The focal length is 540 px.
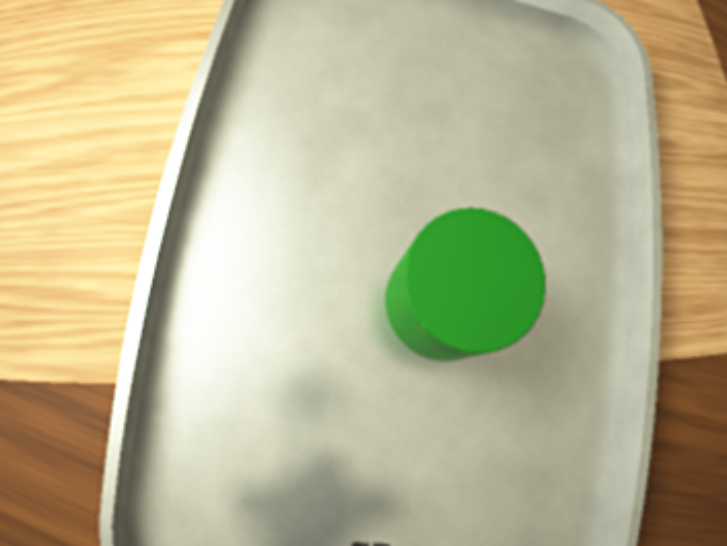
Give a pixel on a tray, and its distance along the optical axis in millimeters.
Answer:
(303,343), 202 millimeters

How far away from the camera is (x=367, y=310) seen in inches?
8.15

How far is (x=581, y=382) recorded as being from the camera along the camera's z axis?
20.9cm

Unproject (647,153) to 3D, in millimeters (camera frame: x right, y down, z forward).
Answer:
(130, -55, 222)

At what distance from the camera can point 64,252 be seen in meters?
0.202

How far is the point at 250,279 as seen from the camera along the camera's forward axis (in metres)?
0.205

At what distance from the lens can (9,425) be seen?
18.5 cm

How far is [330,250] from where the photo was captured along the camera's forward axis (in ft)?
0.691

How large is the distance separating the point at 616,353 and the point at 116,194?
22.2 cm

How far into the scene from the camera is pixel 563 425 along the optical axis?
0.671ft

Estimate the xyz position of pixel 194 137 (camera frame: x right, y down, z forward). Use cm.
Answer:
(-6.8, -5.5, 20.8)

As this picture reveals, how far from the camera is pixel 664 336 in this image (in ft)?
0.724

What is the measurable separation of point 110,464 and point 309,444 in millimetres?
74

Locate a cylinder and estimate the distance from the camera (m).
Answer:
(466, 287), 0.167 m
